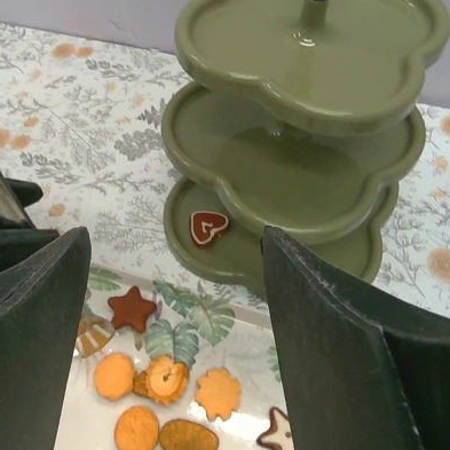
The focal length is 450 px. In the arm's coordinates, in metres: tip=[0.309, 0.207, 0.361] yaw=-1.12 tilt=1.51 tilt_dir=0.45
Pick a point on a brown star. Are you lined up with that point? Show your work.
Brown star: at (131, 309)
Spot straight below the gripper: (227, 412)
Gap right in the picture ≈ -0.094 m
Gap up in the picture ≈ 0.099 m
Picture right, in the arm's axes = (cos(yaw), sin(yaw)) = (cos(-1.12), sin(-1.12)) = (0.436, -0.900)
Picture up, in the arm's axes = (-sin(yaw), cos(yaw)) = (0.900, 0.436)
Move = gap right * picture right + gap up * picture up = -0.094 * (0.436, -0.900) + 0.099 * (0.900, 0.436) = (0.048, 0.128) m
Goal = tip + move = (0.309, 0.207) + (0.048, 0.128) = (0.357, 0.335) m
Distance to move = sqrt(0.048^2 + 0.128^2) = 0.137 m
Lined up (within 0.02 m)? 0.137 >= 0.02, so no
